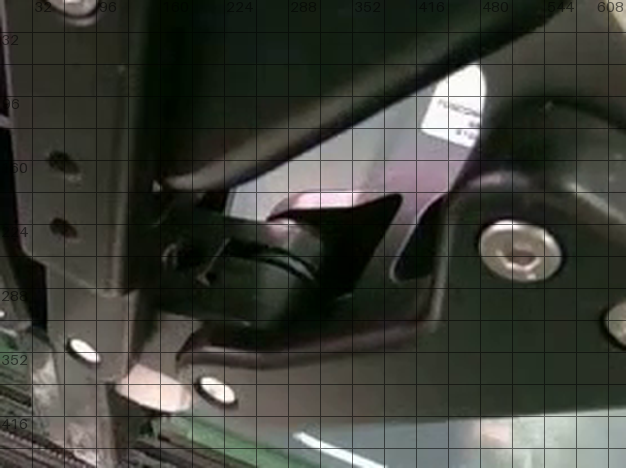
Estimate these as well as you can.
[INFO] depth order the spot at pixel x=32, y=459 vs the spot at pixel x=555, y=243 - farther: the spot at pixel x=32, y=459
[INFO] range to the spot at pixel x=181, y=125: 3.4 in
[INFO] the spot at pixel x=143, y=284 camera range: 4.1 in
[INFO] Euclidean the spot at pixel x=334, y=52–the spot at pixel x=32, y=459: 6.7 in
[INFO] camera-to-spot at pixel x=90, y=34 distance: 2.7 in
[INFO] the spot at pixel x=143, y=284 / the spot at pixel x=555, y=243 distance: 1.9 in
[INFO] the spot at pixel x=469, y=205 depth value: 3.0 in
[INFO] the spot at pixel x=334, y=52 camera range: 2.9 in
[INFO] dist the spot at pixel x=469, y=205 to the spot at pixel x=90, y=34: 1.3 in
